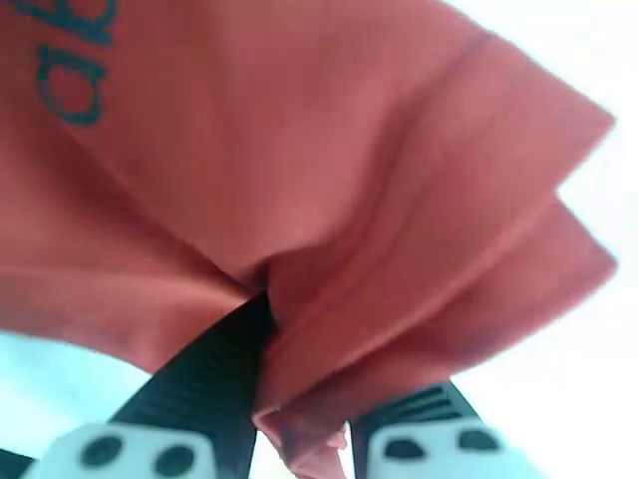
Could you figure out which of the point at (x=366, y=394) and the point at (x=625, y=321) is farther away?
the point at (x=625, y=321)
If you stretched a string from the point at (x=65, y=361) straight to the point at (x=374, y=388), how long would it be? A rough figure will do.
18 centimetres
Is the distance from the camera to the point at (x=545, y=339) greater than the distance to the point at (x=602, y=408)? Write 1 for yes and 0 for no.
0
Find the depth of the point at (x=402, y=373). A rough figure will do.
9 centimetres
Between the point at (x=65, y=361) and the point at (x=374, y=388), what's closest to the camera?
the point at (x=374, y=388)
Distance from the point at (x=366, y=394) to the point at (x=625, y=321)? A rough figure will do.
11 centimetres
How far would I have to move to get from the point at (x=545, y=339) to the point at (x=402, y=373) in a straight line? A rough figure will do.
9 centimetres
